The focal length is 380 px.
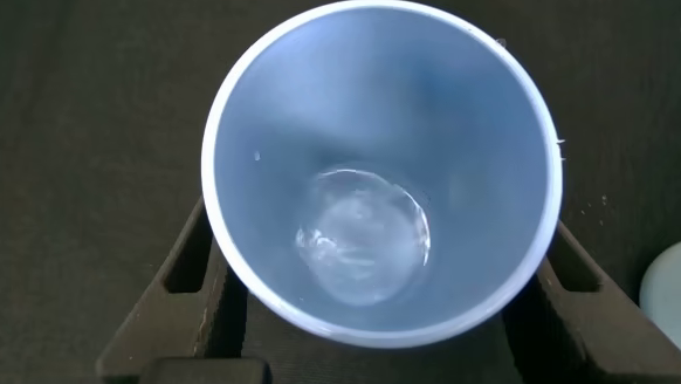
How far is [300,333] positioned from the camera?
18.2cm

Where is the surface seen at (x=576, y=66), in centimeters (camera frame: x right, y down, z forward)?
(12.9, -6.9, 20.9)

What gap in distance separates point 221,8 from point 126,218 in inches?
5.08

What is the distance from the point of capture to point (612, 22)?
21.3cm

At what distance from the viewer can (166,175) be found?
196mm

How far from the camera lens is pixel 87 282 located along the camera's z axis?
18.4 cm

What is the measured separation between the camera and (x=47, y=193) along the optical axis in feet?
0.635

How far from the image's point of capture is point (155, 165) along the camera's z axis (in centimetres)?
19.7

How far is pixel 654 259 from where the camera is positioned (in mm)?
190

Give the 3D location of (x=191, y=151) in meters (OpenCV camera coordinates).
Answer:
(-0.079, -0.021, 0.199)

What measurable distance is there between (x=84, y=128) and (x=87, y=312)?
9.7 centimetres

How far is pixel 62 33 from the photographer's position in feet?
0.697

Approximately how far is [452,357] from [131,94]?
0.216 metres

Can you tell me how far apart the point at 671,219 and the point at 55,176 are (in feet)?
1.051

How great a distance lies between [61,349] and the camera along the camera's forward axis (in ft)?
0.581

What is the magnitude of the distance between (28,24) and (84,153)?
0.091 m

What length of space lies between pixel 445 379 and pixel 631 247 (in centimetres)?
11.4

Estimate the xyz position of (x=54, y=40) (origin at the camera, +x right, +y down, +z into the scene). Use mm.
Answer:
(-165, -87, 212)
